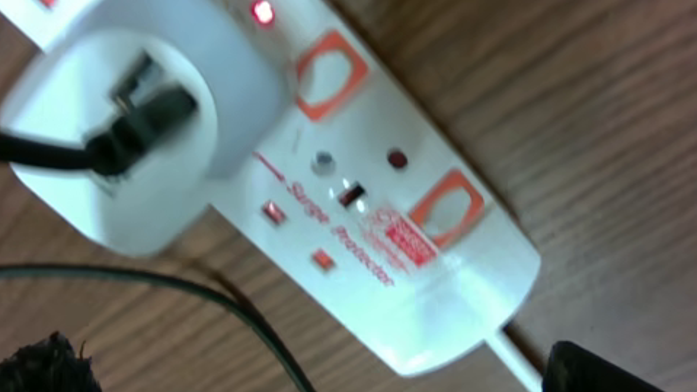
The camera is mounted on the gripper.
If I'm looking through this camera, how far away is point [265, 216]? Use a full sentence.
In camera coordinates, point [265, 216] has a depth of 14.6 centimeters.

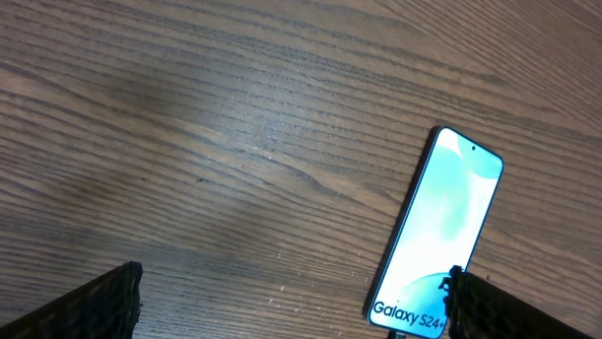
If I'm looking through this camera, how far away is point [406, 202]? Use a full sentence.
In camera coordinates, point [406, 202] has a depth of 24.1 centimeters.

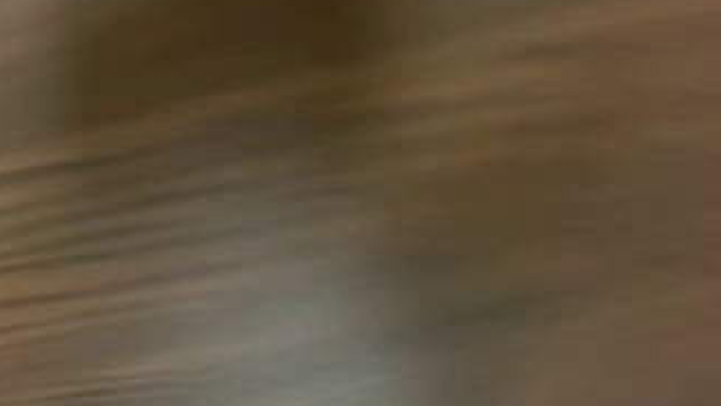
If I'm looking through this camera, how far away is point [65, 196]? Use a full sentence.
In camera coordinates, point [65, 196] has a depth of 17.5 centimeters.

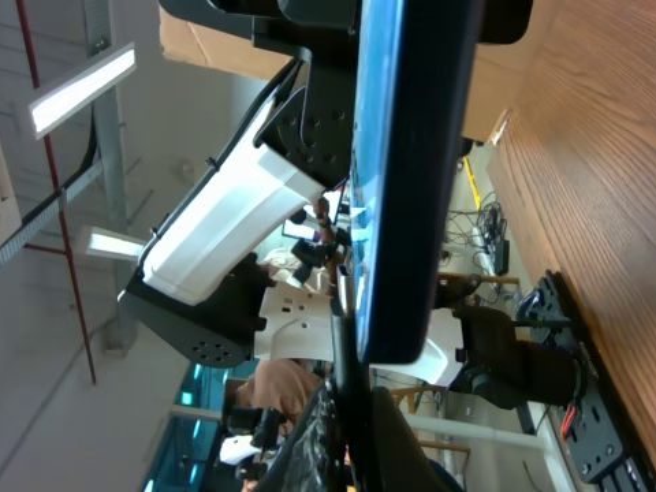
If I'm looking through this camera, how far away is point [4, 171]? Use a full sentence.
In camera coordinates, point [4, 171] has a depth of 224.1 centimeters.

